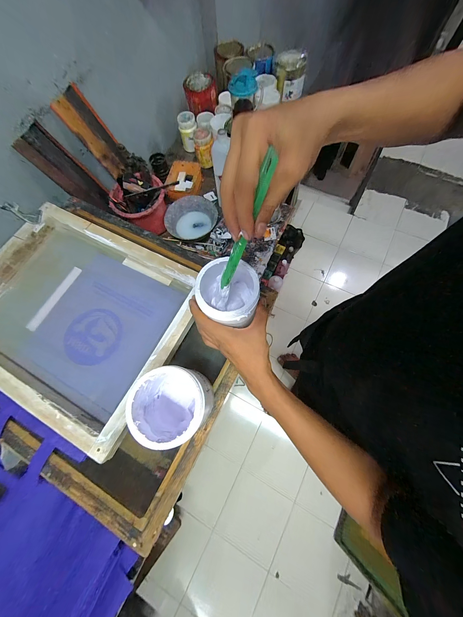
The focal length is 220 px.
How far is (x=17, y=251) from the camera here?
1.599 ft

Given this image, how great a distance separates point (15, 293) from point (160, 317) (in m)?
0.330

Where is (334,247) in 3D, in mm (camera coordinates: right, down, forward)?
(745, -442, 1569)

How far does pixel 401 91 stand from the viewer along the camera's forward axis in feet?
0.699

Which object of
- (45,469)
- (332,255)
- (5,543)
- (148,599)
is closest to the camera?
(45,469)

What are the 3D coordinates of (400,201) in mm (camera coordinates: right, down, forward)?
(1248, -790, 1606)

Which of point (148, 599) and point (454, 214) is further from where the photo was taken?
point (454, 214)

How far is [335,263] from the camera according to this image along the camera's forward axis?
1582 mm

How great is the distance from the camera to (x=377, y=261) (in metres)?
1.546

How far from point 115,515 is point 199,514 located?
41.34 inches

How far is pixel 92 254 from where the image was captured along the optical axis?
51.2 centimetres

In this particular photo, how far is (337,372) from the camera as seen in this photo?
17.53 inches

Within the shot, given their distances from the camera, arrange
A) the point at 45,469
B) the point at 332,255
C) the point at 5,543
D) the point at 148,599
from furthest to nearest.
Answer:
the point at 332,255 > the point at 148,599 > the point at 5,543 > the point at 45,469

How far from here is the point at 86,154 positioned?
65.1cm

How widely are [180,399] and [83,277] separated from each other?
35.1cm

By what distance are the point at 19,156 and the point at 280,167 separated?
0.711m

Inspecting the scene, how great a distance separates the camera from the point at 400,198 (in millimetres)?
1607

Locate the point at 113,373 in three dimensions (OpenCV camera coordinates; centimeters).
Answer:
(-23.0, 12.7, 42.4)

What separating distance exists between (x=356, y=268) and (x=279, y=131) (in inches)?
64.59

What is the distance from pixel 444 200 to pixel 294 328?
1480mm

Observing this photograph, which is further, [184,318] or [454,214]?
[454,214]

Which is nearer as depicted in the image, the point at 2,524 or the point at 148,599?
the point at 2,524

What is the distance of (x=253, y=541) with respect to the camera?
3.639ft
